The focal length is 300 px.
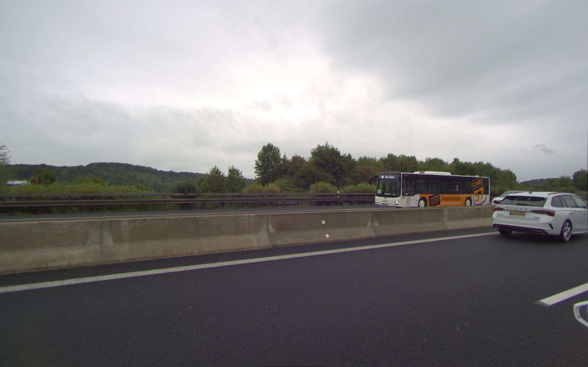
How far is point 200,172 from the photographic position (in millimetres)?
55255

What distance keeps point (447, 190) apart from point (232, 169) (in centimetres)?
3493

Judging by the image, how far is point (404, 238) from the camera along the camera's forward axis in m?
8.74

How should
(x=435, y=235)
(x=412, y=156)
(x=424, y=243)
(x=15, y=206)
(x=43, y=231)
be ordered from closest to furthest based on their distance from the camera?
1. (x=43, y=231)
2. (x=424, y=243)
3. (x=435, y=235)
4. (x=15, y=206)
5. (x=412, y=156)

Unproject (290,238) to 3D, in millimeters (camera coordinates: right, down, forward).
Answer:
(-137, 1308, 7722)

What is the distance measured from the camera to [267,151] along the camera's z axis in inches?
2363

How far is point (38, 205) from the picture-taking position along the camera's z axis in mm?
17649

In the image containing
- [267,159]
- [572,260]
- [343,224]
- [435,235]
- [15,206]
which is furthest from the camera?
[267,159]

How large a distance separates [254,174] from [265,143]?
43.6ft

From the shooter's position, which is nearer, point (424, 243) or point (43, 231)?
point (43, 231)

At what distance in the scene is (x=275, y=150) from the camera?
62379 mm

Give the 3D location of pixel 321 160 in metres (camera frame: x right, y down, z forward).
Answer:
(4.89, -4.67, 58.26)

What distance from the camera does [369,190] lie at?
1198 inches

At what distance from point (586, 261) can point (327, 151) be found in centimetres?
5402

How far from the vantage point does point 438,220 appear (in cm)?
1099

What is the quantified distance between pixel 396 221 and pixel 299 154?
58856 mm

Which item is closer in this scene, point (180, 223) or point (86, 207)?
point (180, 223)

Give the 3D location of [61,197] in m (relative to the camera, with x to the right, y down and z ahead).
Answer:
(-14.85, 0.69, 19.07)

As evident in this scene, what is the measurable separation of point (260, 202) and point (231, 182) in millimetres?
25881

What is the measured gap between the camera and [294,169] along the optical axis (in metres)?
57.5

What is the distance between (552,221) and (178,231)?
33.0 ft

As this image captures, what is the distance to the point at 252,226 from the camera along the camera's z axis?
24.2 feet

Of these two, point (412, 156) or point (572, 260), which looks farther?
point (412, 156)
